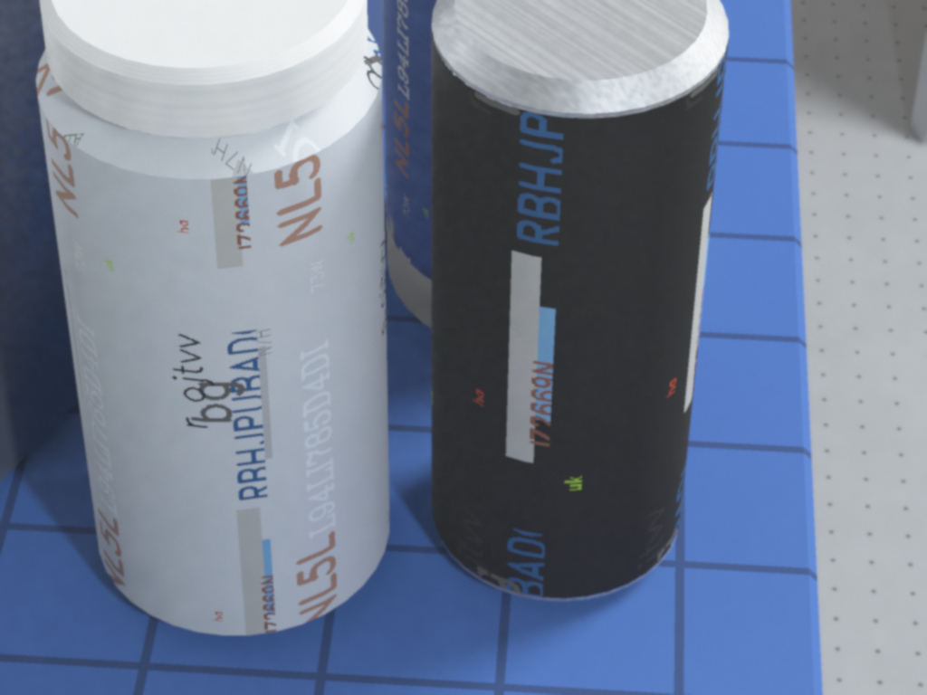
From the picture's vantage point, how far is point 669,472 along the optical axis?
0.501 m

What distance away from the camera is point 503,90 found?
1.407 feet

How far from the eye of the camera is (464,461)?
1.628ft

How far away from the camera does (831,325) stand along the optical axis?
148.8 cm

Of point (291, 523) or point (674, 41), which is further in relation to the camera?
point (291, 523)

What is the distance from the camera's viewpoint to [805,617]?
0.514m

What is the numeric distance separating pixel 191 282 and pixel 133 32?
1.83 inches

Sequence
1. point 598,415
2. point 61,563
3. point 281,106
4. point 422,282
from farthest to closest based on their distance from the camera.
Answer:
point 422,282 → point 61,563 → point 598,415 → point 281,106

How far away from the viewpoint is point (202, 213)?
0.426 m

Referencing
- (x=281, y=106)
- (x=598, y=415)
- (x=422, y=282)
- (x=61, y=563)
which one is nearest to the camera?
(x=281, y=106)

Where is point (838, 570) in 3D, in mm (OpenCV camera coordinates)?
(202, 120, 1344)

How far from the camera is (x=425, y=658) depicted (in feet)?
1.659

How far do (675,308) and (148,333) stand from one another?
0.099 m

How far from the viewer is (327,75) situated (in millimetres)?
423

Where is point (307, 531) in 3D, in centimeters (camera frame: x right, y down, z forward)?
(-3.1, 3.6, 48.7)

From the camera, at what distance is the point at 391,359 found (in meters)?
0.570

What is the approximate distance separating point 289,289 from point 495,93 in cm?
5.1

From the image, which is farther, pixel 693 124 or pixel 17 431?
pixel 17 431

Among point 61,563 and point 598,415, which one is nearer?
point 598,415

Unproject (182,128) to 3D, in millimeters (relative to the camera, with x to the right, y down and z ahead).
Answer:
(-47, -37, 417)

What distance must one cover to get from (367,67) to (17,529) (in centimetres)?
14.8

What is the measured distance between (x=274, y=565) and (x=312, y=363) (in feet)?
0.169

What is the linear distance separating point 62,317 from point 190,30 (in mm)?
133
